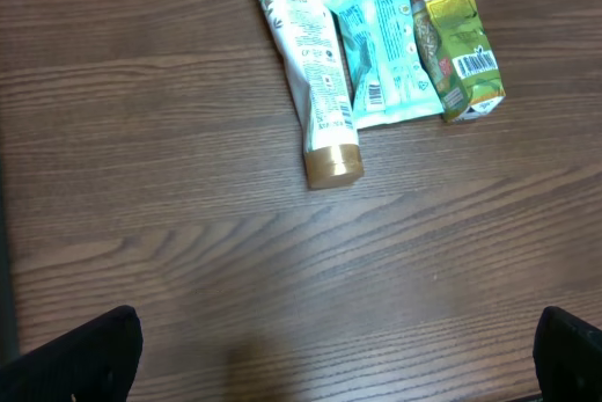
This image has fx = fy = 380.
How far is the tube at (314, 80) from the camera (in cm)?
33.3
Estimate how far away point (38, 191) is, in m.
0.322
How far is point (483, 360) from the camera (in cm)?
34.8
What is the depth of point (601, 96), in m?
0.389
